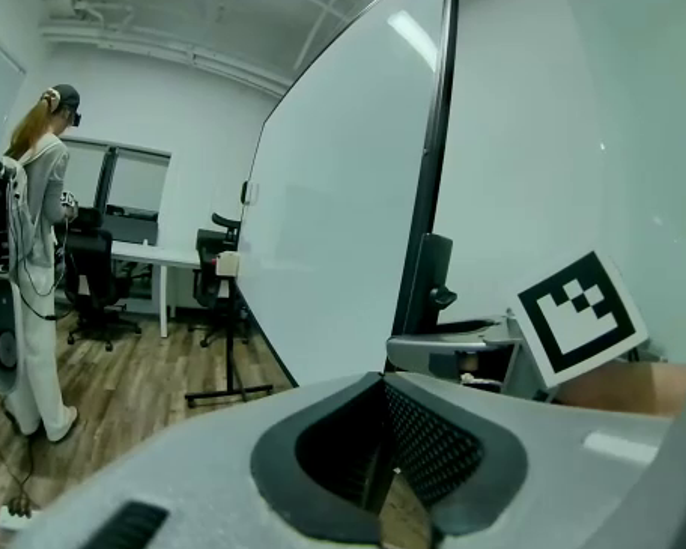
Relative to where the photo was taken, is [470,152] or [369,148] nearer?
[369,148]

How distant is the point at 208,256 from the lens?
2038 mm

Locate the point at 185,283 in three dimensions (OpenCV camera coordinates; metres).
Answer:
(-1.849, 0.116, 2.477)

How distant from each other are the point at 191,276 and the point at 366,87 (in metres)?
2.846

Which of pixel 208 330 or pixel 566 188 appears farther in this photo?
pixel 208 330

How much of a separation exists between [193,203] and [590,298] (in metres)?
3.111

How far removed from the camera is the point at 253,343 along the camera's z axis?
2.263 m

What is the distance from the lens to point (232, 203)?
2639mm

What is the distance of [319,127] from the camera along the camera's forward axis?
1.555 ft

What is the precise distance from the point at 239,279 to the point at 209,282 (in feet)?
3.940

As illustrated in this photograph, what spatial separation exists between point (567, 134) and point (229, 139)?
10.384 feet

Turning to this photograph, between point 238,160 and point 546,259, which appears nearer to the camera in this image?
point 546,259

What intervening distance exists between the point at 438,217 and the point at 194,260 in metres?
2.142

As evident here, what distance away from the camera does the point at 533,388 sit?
11.3 cm

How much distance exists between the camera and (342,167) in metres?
0.360

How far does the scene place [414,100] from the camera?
0.246m

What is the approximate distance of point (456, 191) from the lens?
926 millimetres

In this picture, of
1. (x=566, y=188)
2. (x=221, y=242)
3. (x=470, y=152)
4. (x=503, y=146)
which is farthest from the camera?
(x=221, y=242)

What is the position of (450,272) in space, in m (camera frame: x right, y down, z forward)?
(0.473, -0.004, 0.928)

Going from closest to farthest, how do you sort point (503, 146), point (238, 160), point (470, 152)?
point (503, 146), point (470, 152), point (238, 160)

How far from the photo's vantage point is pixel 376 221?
0.288 meters

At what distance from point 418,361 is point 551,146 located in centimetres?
94.9

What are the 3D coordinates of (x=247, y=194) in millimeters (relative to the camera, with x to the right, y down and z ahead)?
(-495, -400, 1106)
